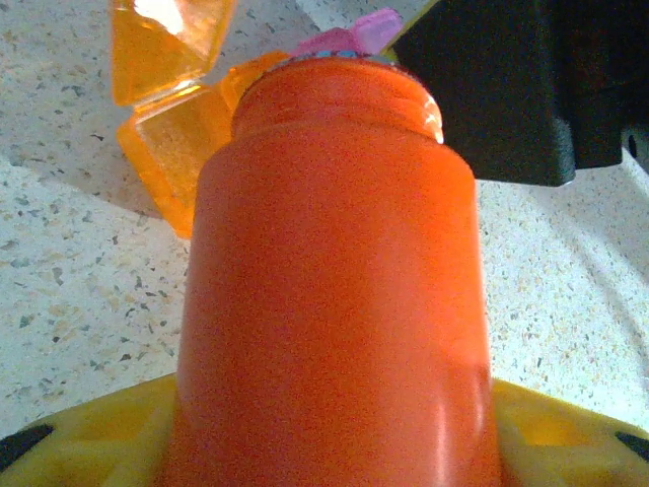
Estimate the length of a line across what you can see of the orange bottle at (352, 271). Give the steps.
True size ≈ 4.5 cm
Edges: (190, 271), (479, 271)
Size in the image = 479 - 190 = 289 px
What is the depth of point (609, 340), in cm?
23.7
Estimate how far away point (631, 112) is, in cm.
9.6
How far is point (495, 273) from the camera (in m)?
0.197
